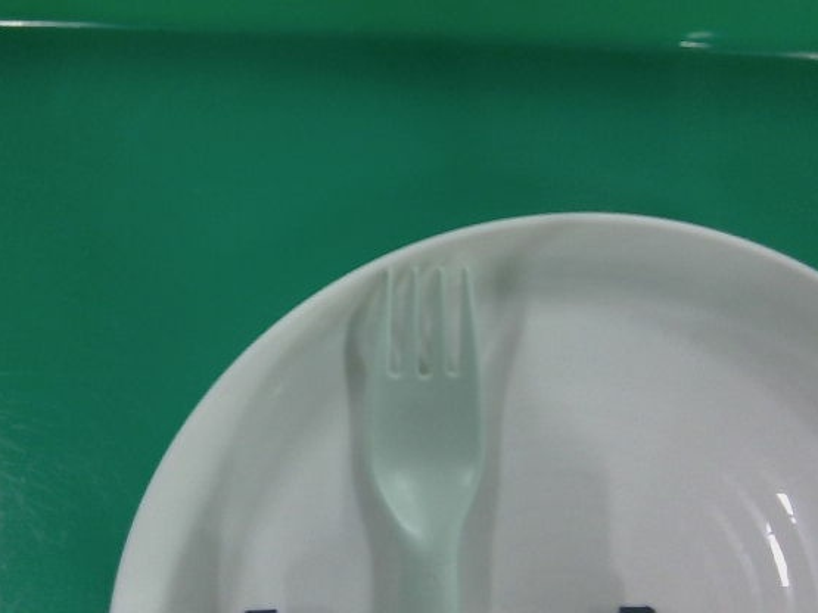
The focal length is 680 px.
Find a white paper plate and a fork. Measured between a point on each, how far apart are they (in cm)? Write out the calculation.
White paper plate: pixel (678, 373), depth ≈ 13.1 cm
Fork: pixel (422, 410), depth ≈ 13.1 cm
Gap in the image plane ≈ 5.0 cm
Depth gap = 13.1 - 13.1 = 0.0 cm
Distance = √(gap in the image plane² + depth gap²) = √(5.0² + 0.0²) = 5.0 cm
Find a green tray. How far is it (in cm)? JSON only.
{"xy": [196, 111], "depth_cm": 14.0}
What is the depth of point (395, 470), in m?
0.131
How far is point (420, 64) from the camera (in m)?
0.138
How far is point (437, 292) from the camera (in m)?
0.131
